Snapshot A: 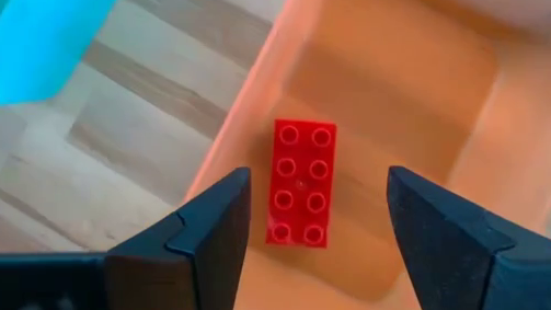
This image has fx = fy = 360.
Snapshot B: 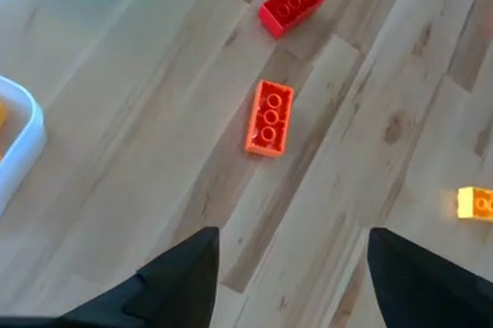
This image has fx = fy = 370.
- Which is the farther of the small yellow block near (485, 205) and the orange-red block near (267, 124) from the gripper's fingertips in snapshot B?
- The small yellow block.
